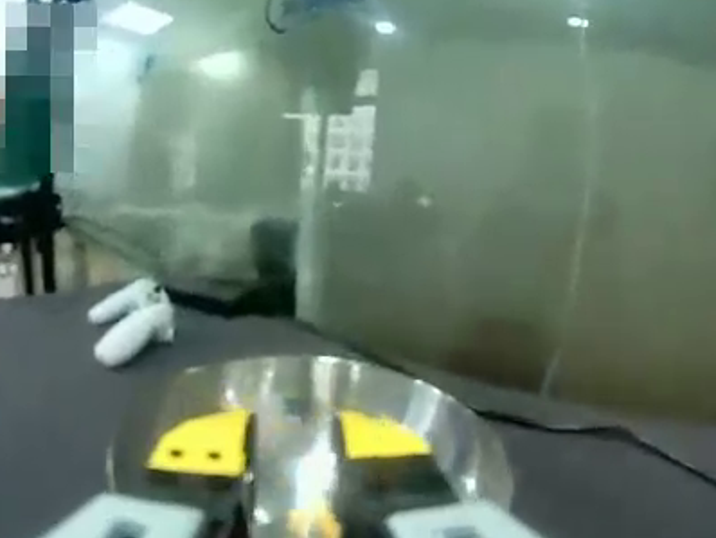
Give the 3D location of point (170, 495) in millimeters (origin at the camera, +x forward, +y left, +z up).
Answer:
(59, 35, -47)

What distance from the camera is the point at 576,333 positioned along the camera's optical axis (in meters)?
0.403

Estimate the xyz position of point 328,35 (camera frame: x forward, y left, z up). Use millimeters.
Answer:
(517, 35, 368)

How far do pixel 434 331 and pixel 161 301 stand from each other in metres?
0.380

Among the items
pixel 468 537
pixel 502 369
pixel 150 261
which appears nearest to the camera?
pixel 468 537

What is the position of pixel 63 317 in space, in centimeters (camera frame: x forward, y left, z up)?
(42.8, 42.2, -8.1)

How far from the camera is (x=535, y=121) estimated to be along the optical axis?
391mm

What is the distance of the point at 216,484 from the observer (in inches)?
2.63

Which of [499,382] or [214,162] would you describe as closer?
[499,382]

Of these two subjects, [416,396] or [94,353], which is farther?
[94,353]

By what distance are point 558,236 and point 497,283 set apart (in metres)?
0.097

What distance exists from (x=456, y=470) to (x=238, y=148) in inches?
25.67

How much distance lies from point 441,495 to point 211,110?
793 millimetres

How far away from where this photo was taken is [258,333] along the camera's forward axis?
0.520 m

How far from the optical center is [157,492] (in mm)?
59

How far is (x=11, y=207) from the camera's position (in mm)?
498

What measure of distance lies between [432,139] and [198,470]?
470 mm

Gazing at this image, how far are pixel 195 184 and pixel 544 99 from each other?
69.3 centimetres

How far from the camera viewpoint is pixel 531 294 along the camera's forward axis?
1.415 feet

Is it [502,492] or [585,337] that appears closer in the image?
[502,492]

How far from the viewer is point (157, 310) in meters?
0.416

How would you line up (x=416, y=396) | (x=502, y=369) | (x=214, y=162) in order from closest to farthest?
1. (x=416, y=396)
2. (x=502, y=369)
3. (x=214, y=162)

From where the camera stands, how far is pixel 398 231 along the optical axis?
522mm
